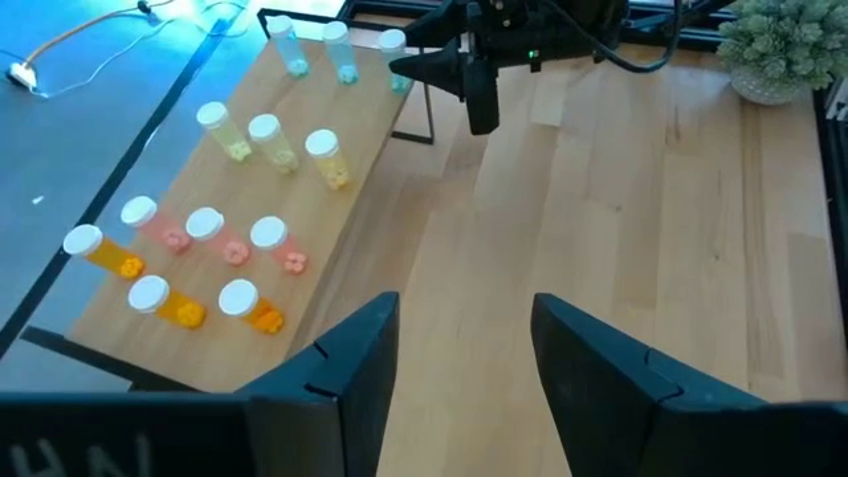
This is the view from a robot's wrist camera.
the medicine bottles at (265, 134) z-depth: 38 cm
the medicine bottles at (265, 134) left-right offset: left by 15 cm
